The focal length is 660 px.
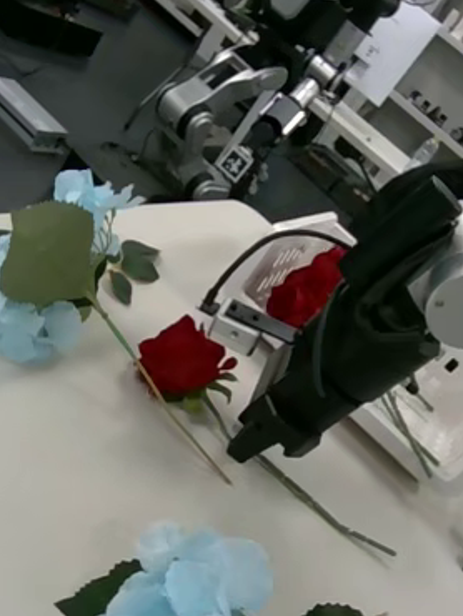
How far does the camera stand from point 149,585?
355 mm

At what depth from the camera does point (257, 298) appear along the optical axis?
838 mm

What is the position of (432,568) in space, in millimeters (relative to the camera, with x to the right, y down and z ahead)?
(202, 262, 633)

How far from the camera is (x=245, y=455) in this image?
1.831 feet

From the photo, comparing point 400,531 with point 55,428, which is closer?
point 55,428

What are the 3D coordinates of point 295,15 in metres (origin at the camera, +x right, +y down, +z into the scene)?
(0.213, -0.967, 2.228)

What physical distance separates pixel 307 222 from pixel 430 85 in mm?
5271

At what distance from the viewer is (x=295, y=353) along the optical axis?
52.2 cm

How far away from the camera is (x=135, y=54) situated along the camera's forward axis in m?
4.953

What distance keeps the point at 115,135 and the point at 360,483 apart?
9.804 ft

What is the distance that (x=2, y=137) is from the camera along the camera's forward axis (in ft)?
8.664

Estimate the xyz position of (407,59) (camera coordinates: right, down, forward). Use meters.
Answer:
(0.778, -1.100, 2.952)

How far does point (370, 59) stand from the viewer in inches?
117.53

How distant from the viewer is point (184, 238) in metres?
0.898

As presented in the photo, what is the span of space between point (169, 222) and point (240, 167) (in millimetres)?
1470

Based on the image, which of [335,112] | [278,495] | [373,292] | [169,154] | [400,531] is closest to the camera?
[373,292]

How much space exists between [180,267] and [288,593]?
0.443 m

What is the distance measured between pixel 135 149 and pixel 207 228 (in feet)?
8.385

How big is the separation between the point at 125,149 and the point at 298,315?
2.642m

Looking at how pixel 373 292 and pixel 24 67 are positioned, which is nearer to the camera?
pixel 373 292

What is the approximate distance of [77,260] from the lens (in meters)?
0.499

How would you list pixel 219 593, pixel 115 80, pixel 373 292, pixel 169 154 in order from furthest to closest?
pixel 115 80, pixel 169 154, pixel 373 292, pixel 219 593

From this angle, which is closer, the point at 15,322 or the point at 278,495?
the point at 15,322
